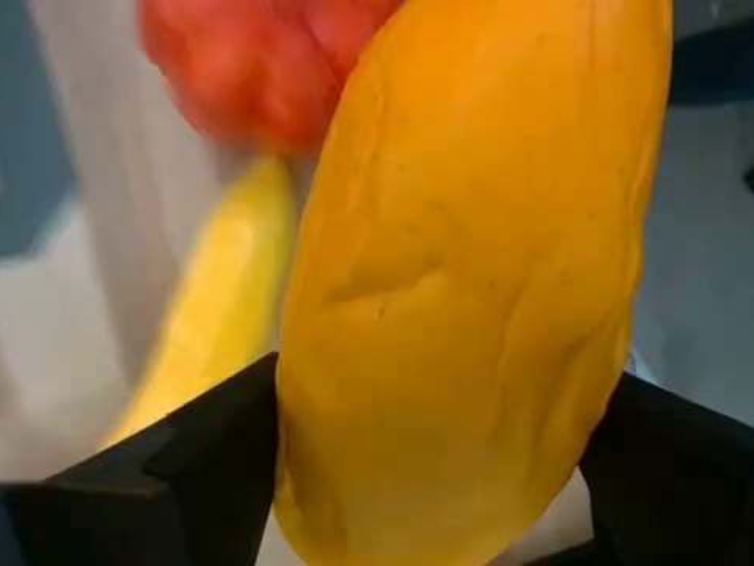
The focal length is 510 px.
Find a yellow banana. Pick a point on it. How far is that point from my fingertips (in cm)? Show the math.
Where the fingertips would meet: pixel (423, 376), depth ≈ 11.0 cm
Yellow banana: pixel (223, 307), depth ≈ 15.7 cm
Forward = object depth − fingertip depth = 15.7 − 11.0 = 4.7 cm
Right of the fingertips ≈ -5.7 cm
Down from the fingertips ≈ -1.3 cm
Total distance = √(forward² + right² + down²) = √(4.7² + (-5.7)² + (-1.3)²) = 7.5 cm
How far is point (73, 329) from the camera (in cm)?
17.6
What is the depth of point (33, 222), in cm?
16.9
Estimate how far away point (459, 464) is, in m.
0.077
